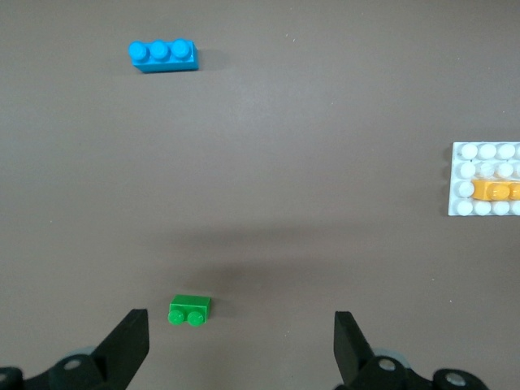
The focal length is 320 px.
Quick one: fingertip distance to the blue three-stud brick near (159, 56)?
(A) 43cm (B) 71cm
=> A
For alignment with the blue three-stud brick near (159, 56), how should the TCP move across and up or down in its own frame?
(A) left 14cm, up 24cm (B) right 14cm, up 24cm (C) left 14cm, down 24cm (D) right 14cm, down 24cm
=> A
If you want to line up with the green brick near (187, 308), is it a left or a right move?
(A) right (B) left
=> B
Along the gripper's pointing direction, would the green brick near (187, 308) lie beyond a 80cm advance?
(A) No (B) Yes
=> A
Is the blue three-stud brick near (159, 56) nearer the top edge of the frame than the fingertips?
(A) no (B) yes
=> B
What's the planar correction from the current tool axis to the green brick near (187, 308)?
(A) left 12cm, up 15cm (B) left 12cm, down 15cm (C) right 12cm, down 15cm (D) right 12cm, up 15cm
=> B
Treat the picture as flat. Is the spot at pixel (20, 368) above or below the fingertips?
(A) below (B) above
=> A
